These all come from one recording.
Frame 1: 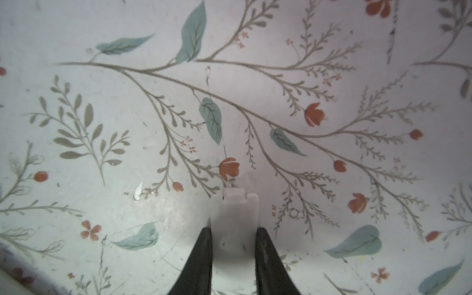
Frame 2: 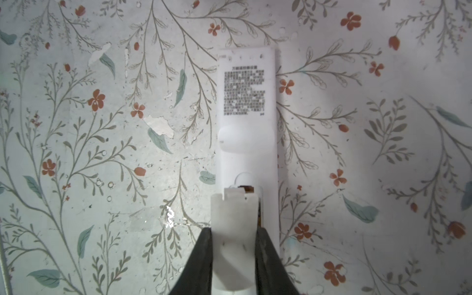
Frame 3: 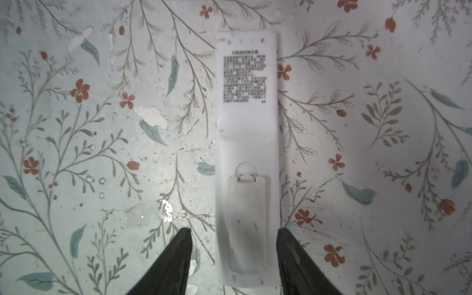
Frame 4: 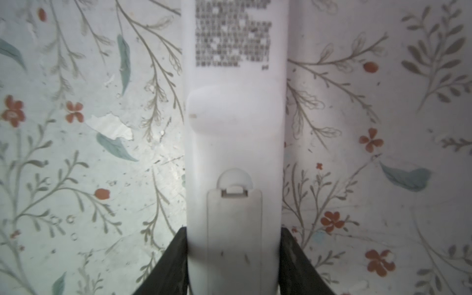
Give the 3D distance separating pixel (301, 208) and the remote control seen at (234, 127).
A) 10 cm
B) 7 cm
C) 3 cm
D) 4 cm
B)
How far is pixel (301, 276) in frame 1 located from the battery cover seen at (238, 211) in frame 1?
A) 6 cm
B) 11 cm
A)
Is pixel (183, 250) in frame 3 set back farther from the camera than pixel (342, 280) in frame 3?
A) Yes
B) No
B)
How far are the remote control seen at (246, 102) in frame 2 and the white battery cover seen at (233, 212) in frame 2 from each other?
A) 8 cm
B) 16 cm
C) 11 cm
A)
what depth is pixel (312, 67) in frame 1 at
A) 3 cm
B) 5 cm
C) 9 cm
C)
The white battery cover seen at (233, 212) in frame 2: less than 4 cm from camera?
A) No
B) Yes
A)
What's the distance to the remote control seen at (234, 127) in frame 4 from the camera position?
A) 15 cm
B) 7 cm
B)
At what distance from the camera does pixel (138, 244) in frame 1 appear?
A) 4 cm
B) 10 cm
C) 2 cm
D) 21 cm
B)
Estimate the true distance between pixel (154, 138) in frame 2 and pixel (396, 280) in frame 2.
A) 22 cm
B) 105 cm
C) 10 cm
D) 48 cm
A)
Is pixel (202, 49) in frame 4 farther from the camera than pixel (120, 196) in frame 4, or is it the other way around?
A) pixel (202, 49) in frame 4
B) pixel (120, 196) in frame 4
B)
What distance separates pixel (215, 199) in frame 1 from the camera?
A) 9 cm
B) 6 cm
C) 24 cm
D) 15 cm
A)
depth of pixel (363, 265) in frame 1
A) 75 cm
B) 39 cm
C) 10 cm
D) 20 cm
C)
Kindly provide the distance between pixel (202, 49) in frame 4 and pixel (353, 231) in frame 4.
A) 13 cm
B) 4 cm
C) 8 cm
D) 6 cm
A)
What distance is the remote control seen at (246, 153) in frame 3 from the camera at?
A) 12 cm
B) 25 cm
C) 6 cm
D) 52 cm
A)
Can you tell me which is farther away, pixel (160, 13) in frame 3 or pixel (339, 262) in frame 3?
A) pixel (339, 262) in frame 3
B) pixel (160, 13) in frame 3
B)
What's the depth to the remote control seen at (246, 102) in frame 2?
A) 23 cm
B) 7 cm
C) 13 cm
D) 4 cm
C)
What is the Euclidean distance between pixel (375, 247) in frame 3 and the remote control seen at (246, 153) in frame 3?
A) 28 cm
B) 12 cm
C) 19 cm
B)
